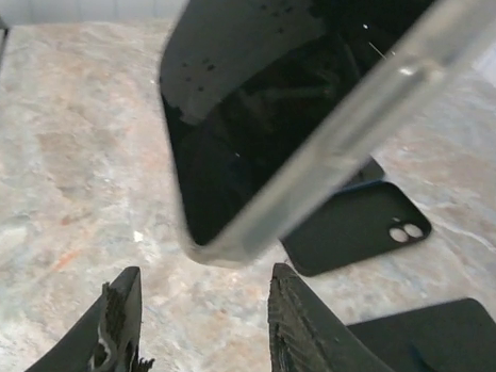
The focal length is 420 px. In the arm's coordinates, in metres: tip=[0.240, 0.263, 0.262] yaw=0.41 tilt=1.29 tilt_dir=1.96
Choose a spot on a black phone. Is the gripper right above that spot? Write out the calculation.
Black phone: at (264, 70)
Spot straight below the gripper: (207, 287)
Gap right in the picture ~ 0.008 m
Gap up in the picture ~ 0.021 m
Picture right, in the arm's axes = (cos(yaw), sin(yaw)) = (cos(0.41), sin(0.41)) = (0.917, 0.399)
Picture up, in the arm's axes = (-sin(yaw), cos(yaw)) = (-0.399, 0.917)
Move = gap right * picture right + gap up * picture up = 0.008 * (0.917, 0.399) + 0.021 * (-0.399, 0.917) = (-0.001, 0.022) m
New position = tip + move = (0.240, 0.263) + (-0.001, 0.022) = (0.239, 0.285) m
Length of the move = sqrt((-0.001)**2 + 0.022**2) = 0.022 m
Lined up (within 0.02 m)? 0.022 >= 0.02, so no
